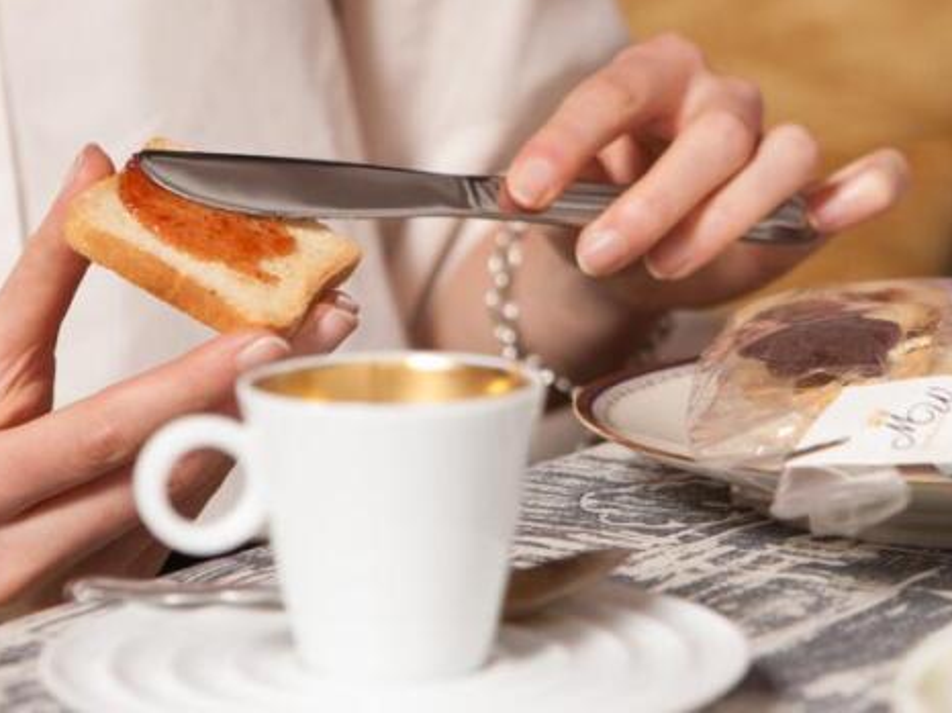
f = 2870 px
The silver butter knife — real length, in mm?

182

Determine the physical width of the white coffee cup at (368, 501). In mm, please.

70

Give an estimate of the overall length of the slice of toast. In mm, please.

73

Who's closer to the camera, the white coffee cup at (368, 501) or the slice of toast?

white coffee cup

